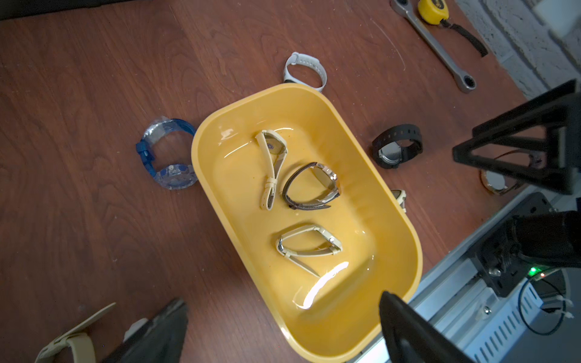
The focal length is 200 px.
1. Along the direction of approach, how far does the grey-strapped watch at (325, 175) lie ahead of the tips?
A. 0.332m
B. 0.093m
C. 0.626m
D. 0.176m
D
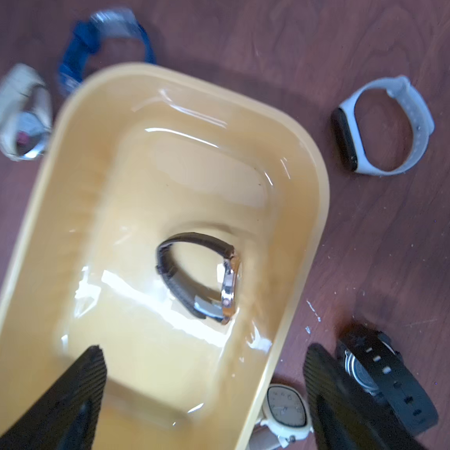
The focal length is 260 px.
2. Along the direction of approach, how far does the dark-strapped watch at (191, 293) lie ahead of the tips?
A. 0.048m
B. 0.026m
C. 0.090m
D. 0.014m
C
